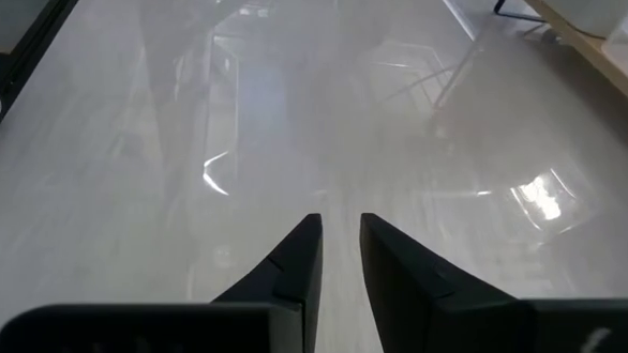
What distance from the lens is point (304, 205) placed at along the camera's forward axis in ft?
0.70

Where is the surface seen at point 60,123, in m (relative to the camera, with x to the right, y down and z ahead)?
(-0.157, -0.033, 0.215)

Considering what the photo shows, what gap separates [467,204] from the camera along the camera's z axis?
241mm

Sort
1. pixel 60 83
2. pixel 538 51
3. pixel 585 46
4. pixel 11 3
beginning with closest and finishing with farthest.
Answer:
pixel 60 83, pixel 11 3, pixel 585 46, pixel 538 51

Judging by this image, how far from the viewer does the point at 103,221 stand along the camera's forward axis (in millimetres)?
181

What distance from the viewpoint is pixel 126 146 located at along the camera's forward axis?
0.704ft

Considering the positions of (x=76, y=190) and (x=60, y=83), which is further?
(x=60, y=83)

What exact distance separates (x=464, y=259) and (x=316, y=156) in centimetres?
11.5

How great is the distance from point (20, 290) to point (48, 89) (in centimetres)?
14.1

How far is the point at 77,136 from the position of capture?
0.695ft

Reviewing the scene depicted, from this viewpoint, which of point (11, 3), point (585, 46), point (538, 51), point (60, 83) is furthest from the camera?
point (538, 51)

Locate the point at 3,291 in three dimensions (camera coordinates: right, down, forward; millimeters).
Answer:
(-136, 51, 153)

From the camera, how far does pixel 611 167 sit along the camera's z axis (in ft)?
1.00

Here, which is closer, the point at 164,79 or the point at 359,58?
the point at 164,79

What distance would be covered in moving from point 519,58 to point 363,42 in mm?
200

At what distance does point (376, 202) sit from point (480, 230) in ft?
0.24

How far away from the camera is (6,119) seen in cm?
20.9

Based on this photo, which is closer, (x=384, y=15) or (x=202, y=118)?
(x=202, y=118)

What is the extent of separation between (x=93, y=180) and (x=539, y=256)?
27.7 centimetres

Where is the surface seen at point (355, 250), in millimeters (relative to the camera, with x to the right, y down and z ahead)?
(24, 43, 201)

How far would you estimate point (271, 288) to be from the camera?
0.201ft

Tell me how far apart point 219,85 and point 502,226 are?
0.23 metres

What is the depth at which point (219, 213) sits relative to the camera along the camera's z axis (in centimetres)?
19.9
